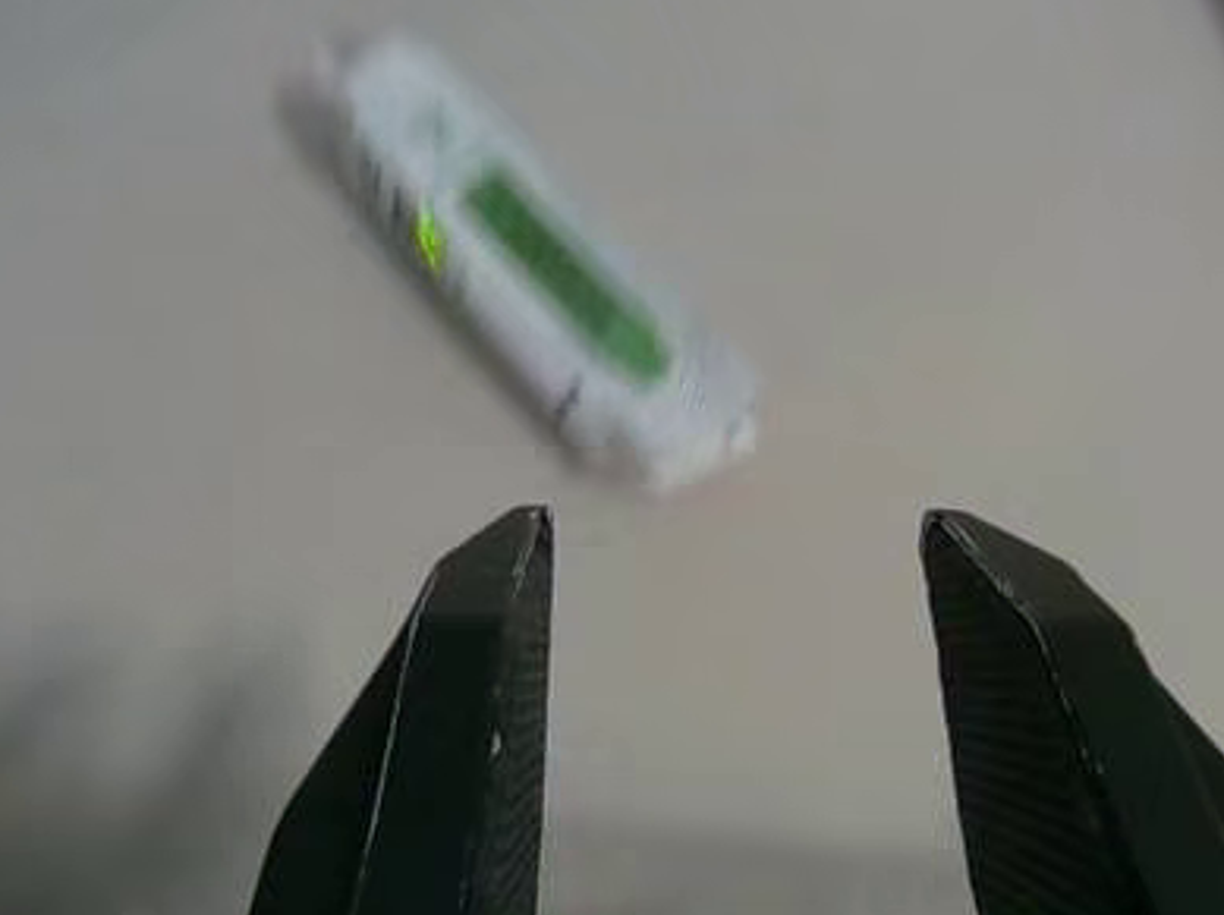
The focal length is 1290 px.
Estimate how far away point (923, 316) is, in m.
0.375
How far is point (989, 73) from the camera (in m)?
0.423
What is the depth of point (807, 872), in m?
0.318
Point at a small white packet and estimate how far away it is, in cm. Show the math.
Position in the image: (640, 388)
Opposite edges: (470, 322), (578, 216)
Apparent size = sqrt((578 - 470)^2 + (322 - 216)^2) = 151 px
Physical size: about 4.0 cm
Depth = focal length * physical size / apparent size = 1290 * 4.0 / 151 = 34.2 cm
